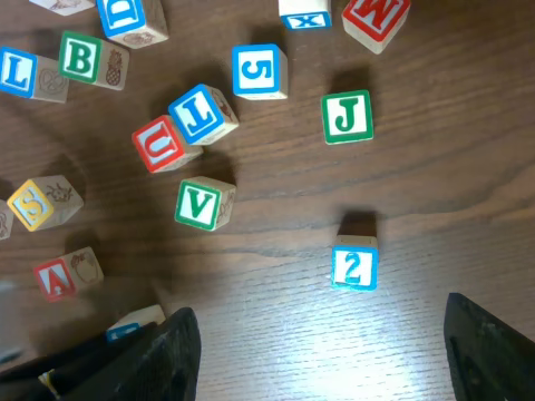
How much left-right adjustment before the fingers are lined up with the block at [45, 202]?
Left 7.7 inches.
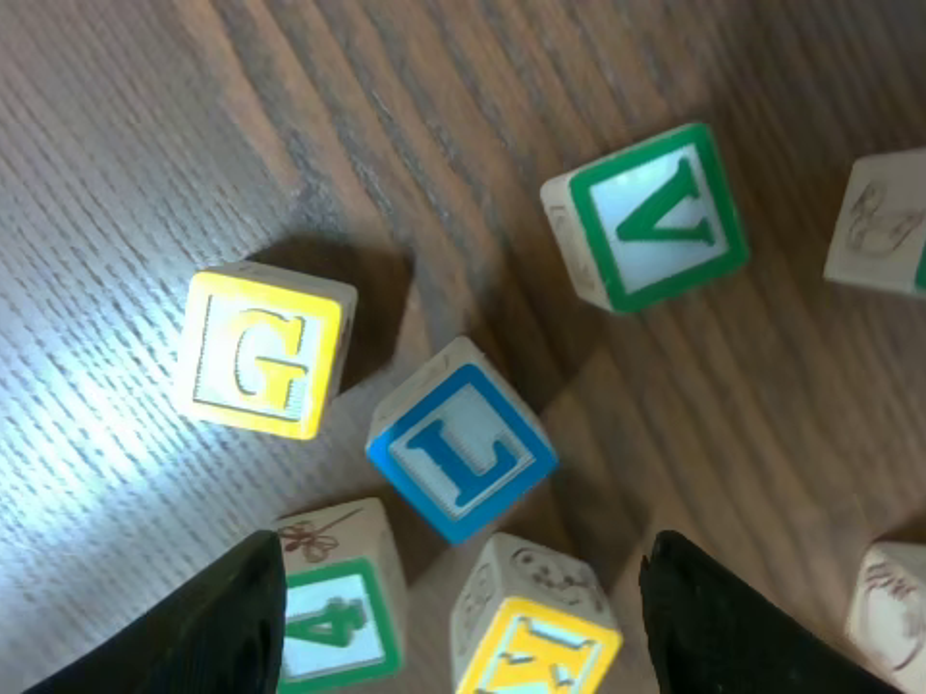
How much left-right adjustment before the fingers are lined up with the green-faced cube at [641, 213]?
Right 1.4 inches.
